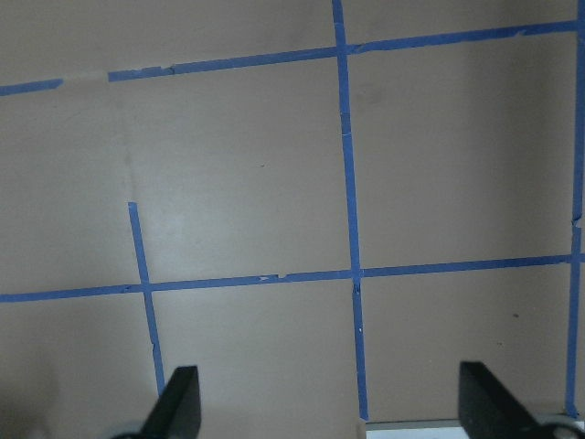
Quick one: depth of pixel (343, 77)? 44.0 cm.
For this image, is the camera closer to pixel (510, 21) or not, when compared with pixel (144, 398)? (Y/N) Y.
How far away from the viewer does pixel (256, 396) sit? 52.0 cm.
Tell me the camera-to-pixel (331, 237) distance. 47.5 cm.
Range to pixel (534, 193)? 45.1 cm.
